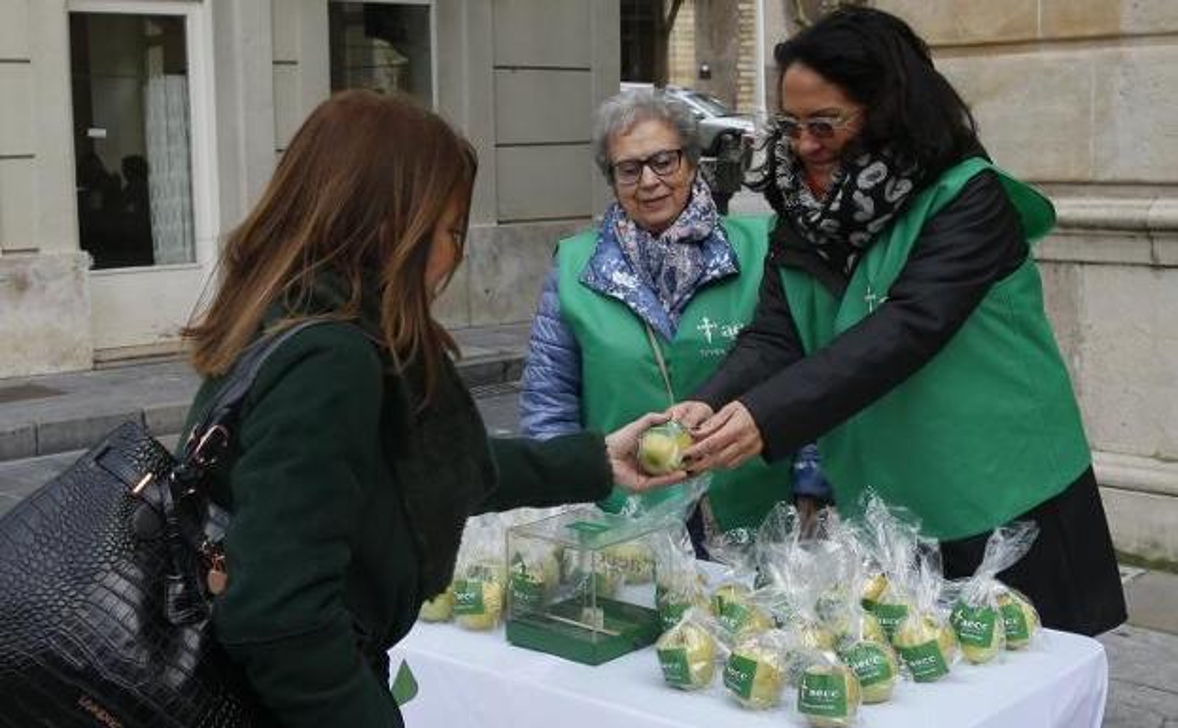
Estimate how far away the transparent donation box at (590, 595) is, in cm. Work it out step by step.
Endpoints: (582, 507), (582, 664)
Actual size ~ 26.9 cm
Apparent size = 664 - 507 = 157 px
Focal length ~ 1660 px
Distance from the camera = focal length * actual size / apparent size = 1660 * 26.9 / 157 = 284.4 cm
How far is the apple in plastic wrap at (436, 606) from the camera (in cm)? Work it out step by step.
Endpoints: (448, 586), (448, 620)
Actual size ~ 6.2 cm
Apparent size = 620 - 586 = 34 px
Distance from the camera = focal length * actual size / apparent size = 1660 * 6.2 / 34 = 302.7 cm
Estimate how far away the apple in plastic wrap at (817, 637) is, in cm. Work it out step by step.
Endpoints: (796, 635), (834, 637)
Actual size ~ 6.1 cm
Apparent size = sqrt((834 - 796)**2 + (637 - 635)**2) = 38 px
Distance from the camera = focal length * actual size / apparent size = 1660 * 6.1 / 38 = 266.5 cm
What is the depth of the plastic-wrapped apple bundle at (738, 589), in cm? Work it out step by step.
Endpoints: (726, 532), (747, 633)
Actual size ~ 18.3 cm
Apparent size = sqrt((747 - 726)**2 + (633 - 532)**2) = 103 px
Distance from the camera = focal length * actual size / apparent size = 1660 * 18.3 / 103 = 294.9 cm
